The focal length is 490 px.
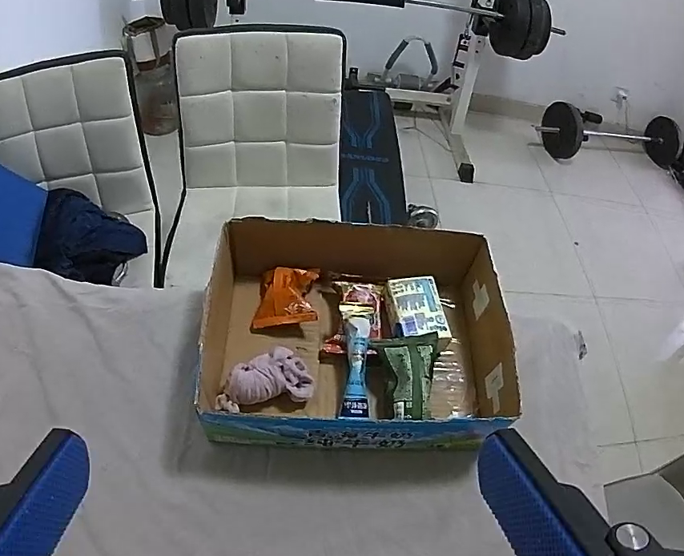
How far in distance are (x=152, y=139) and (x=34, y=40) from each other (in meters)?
0.938

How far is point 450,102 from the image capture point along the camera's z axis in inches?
84.37

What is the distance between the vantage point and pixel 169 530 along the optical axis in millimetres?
440

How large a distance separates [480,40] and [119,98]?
1.475 m

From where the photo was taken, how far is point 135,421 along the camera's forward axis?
512mm

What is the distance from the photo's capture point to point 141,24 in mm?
1706

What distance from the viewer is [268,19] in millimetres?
1891

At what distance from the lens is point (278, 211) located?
1.181 metres

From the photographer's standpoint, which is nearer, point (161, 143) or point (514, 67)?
point (161, 143)

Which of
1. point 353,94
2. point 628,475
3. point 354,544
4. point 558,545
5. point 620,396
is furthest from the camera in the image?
point 353,94

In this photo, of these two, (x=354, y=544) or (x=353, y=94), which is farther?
(x=353, y=94)

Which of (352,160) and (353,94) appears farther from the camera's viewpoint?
(353,94)

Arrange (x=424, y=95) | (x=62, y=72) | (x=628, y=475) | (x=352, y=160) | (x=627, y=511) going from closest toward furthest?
1. (x=627, y=511)
2. (x=62, y=72)
3. (x=628, y=475)
4. (x=352, y=160)
5. (x=424, y=95)

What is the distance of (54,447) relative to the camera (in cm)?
9.1

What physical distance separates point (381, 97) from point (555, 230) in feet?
2.917

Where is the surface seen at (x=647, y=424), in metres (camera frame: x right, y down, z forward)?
(1.036, 0.470, 1.365)

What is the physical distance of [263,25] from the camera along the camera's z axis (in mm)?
977

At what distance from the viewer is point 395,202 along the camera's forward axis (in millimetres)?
1640

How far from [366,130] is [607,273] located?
1.099m

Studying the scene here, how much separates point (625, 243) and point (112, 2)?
2287mm

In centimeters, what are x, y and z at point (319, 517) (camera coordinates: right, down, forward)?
(-1.8, 25.2, 47.6)

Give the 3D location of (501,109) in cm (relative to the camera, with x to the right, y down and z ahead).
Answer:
(84.0, -86.1, 235.0)

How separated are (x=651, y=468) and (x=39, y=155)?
1.935m
